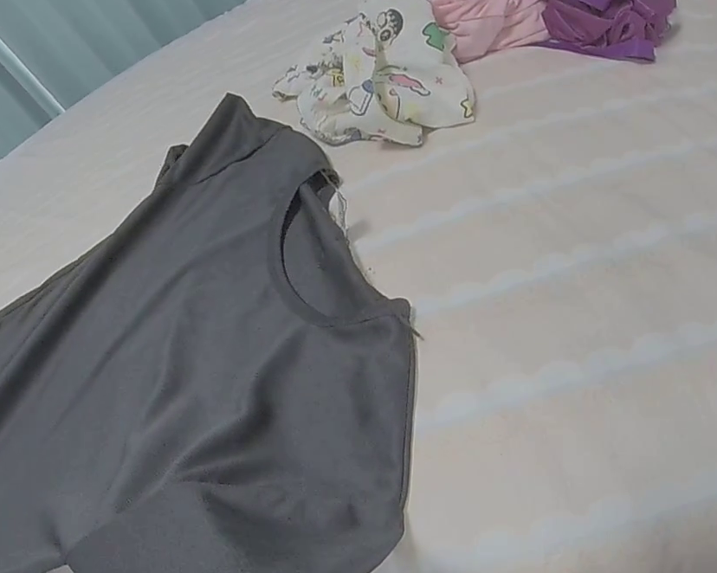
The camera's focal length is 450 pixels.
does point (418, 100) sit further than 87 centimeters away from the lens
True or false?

False

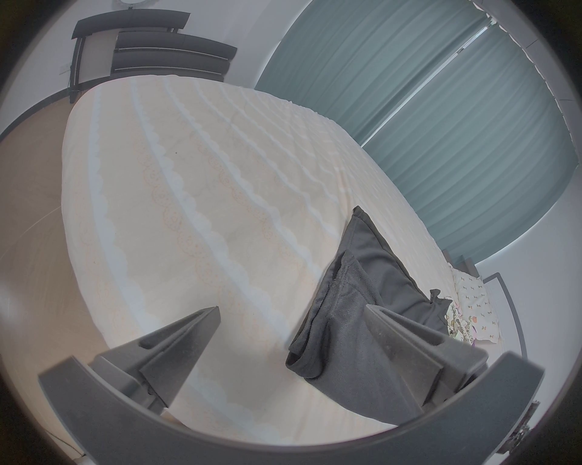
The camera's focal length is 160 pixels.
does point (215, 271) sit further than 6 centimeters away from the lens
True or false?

True

